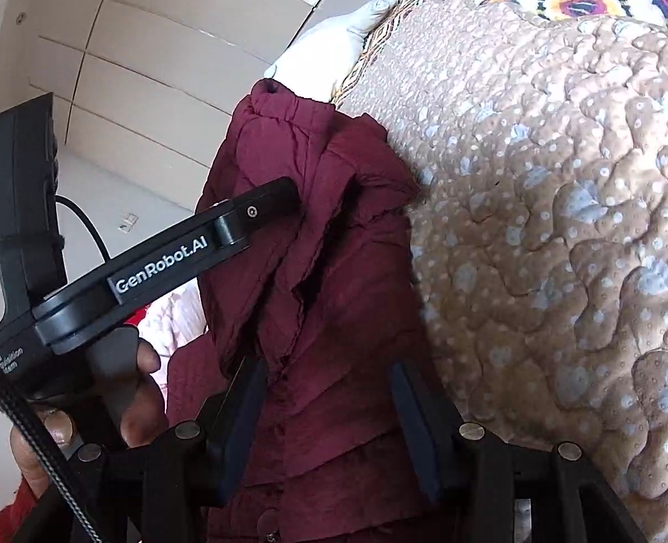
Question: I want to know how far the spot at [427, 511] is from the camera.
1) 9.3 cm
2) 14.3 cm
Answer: 1)

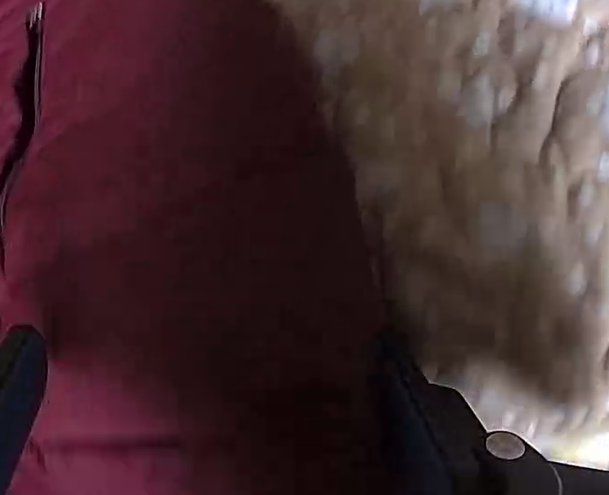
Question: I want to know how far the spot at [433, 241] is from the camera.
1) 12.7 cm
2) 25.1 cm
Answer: 1)

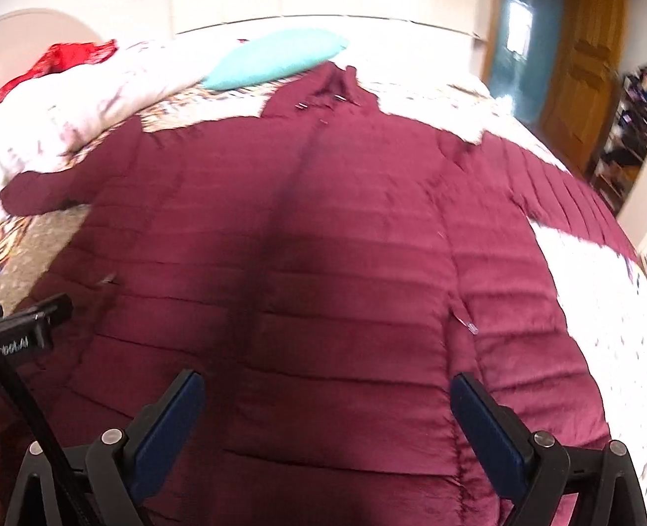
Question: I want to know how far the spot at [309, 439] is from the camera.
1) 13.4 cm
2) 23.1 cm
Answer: 1)

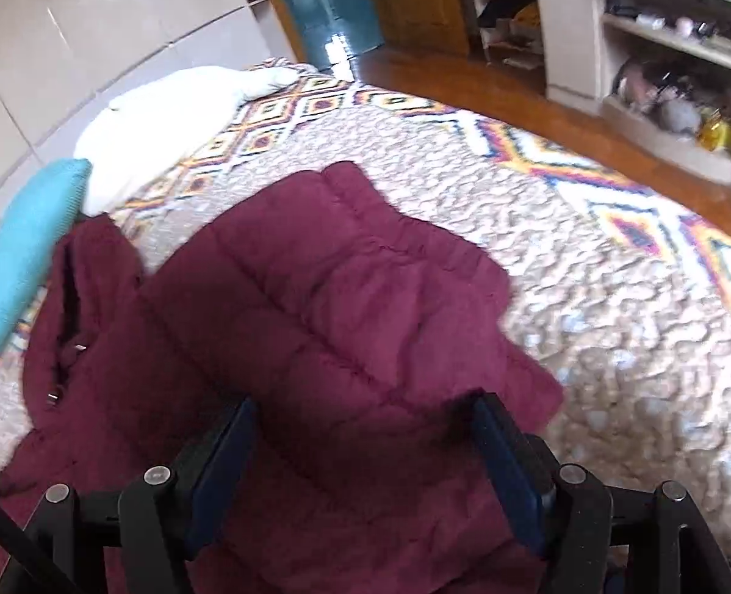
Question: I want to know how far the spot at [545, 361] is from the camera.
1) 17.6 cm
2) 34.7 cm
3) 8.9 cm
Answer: 1)

